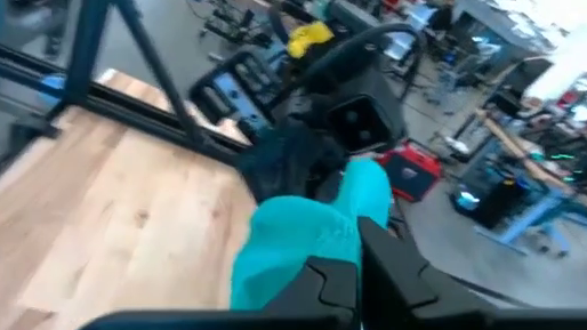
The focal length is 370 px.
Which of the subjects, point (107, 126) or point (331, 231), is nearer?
point (331, 231)

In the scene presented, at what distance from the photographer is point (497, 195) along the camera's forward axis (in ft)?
10.290

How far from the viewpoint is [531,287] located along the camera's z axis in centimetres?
281.1

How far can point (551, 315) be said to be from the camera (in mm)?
33

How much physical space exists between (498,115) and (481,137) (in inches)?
13.43

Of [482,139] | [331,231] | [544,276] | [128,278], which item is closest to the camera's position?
[331,231]

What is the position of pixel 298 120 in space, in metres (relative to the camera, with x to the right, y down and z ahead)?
(0.004, -0.032, 0.264)

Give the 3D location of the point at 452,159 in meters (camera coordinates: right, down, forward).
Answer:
(1.768, -0.064, 3.998)

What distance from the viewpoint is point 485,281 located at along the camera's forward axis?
8.289ft

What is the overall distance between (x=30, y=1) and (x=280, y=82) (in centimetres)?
175.3

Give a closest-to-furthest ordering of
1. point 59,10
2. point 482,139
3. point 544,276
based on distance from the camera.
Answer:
point 59,10 < point 544,276 < point 482,139

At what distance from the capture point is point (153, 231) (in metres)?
0.546

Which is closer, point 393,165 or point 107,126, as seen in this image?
point 107,126

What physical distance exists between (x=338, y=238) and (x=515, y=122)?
408.4 cm

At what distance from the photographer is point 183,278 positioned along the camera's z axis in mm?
509

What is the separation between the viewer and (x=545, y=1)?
13.263 ft

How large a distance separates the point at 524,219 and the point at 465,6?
9.238 feet

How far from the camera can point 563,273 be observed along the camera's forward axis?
11.023ft

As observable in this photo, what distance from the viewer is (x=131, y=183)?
0.601 meters

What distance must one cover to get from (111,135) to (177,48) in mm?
2551

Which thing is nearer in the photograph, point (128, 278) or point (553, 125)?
point (128, 278)

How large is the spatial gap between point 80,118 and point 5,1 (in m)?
0.842

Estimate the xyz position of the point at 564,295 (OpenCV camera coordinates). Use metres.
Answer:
(2.345, 1.125, 3.013)
